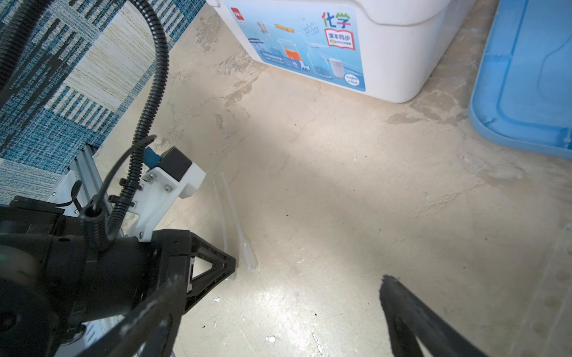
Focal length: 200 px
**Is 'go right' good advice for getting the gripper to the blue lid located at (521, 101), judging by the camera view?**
Yes.

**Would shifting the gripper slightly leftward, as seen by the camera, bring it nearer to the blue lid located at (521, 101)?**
No.

